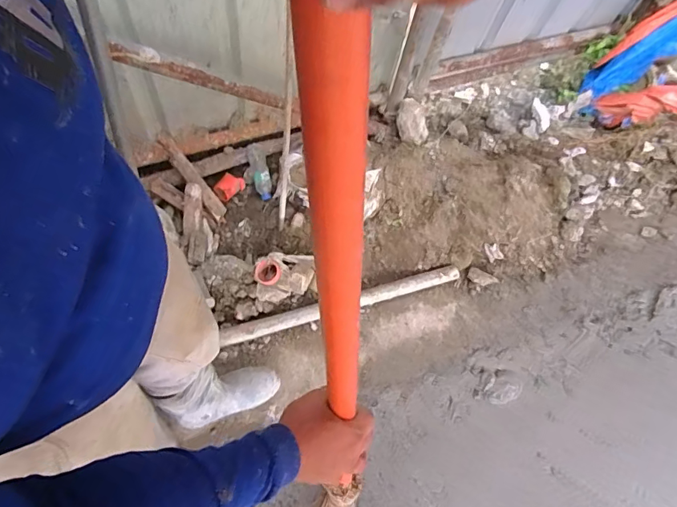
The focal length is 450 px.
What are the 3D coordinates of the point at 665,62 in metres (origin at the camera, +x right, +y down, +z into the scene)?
(1.229, -0.722, 1.786)

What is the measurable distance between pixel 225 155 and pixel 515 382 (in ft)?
3.903

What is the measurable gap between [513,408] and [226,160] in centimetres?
121.6

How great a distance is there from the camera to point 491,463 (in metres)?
1.326

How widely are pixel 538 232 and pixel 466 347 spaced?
49.1 cm

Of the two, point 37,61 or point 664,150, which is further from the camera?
point 664,150

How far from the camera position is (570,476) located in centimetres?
133.7

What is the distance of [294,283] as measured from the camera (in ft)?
4.596

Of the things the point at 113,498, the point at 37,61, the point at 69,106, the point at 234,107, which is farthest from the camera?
the point at 234,107

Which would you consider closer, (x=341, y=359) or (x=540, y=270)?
(x=341, y=359)

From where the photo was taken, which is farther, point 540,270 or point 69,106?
point 540,270

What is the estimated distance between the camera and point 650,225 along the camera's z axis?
173.8 cm

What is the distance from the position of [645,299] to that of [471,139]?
0.805 metres

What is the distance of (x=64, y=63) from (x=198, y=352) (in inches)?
26.94

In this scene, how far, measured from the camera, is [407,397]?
1389 mm

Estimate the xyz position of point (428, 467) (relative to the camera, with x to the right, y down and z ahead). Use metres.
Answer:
(0.256, 0.618, 1.319)

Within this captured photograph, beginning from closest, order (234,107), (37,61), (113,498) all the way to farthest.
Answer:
(37,61), (113,498), (234,107)

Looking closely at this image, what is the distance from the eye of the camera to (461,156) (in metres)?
1.640

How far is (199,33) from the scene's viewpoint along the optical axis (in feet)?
3.753

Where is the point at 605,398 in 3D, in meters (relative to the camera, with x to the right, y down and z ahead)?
(0.814, 0.445, 1.441)

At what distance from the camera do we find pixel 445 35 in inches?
57.63

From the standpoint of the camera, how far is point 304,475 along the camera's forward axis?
50.8 centimetres

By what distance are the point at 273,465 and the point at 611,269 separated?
5.225 feet
